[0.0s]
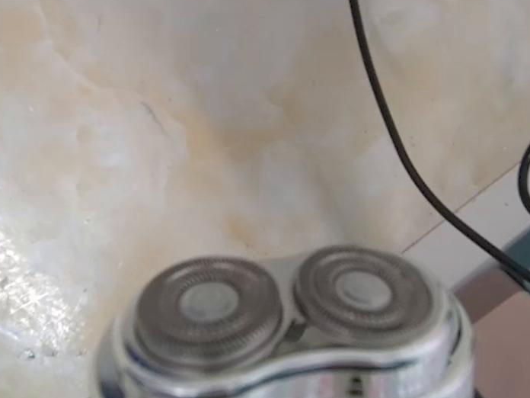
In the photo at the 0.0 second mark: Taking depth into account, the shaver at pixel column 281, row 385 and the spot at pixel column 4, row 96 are 0.11 m apart.
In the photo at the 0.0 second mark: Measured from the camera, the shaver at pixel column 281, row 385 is 0.07 m away.
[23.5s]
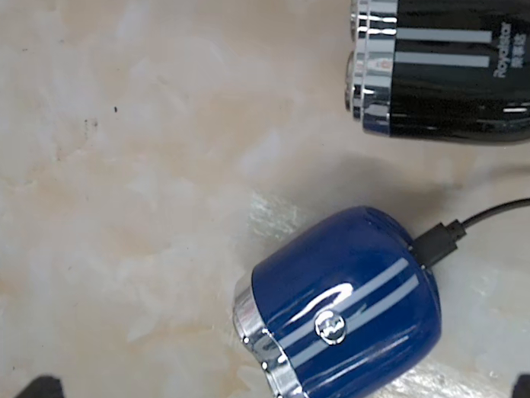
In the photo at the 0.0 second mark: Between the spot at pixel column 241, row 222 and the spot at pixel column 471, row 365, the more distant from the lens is the spot at pixel column 241, row 222.
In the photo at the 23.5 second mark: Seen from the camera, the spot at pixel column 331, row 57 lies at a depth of 0.19 m.
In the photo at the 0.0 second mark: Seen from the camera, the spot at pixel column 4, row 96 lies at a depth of 0.13 m.
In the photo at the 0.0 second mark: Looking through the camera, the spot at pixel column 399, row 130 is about 0.17 m away.
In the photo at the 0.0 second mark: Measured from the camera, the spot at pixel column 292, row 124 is 0.16 m away.
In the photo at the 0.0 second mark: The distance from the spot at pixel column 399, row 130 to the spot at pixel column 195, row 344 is 0.12 m.
